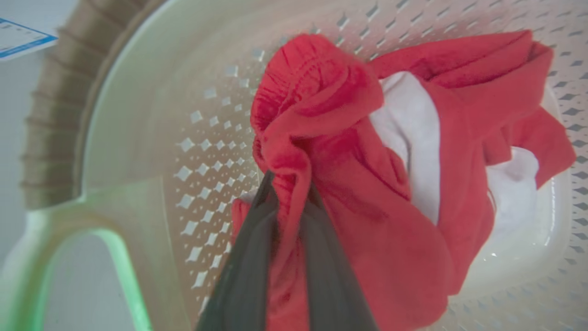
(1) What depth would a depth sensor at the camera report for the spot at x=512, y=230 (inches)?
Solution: About 6.8in.
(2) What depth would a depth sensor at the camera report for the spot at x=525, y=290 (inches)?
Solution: About 6.9in.
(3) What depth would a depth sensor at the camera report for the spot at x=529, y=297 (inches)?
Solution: About 6.7in.
